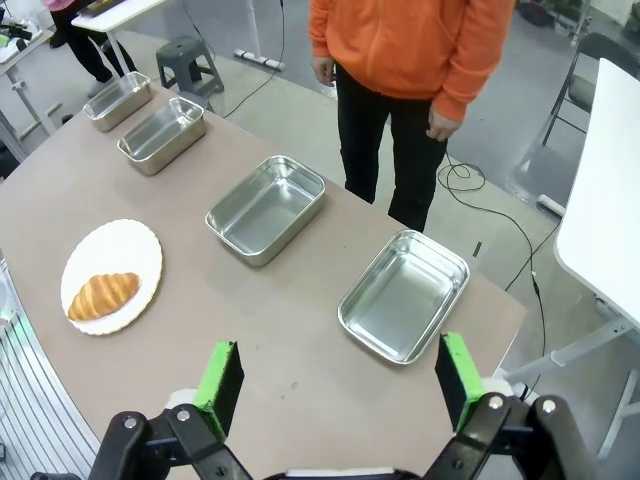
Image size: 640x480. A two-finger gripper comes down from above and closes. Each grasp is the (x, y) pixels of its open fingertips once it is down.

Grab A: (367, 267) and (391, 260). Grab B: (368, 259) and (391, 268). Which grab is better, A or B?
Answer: B

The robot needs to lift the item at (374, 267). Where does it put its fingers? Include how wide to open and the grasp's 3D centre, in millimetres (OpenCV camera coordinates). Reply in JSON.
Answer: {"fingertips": [[379, 247], [391, 268]], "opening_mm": 40, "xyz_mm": [96, 16, 530]}

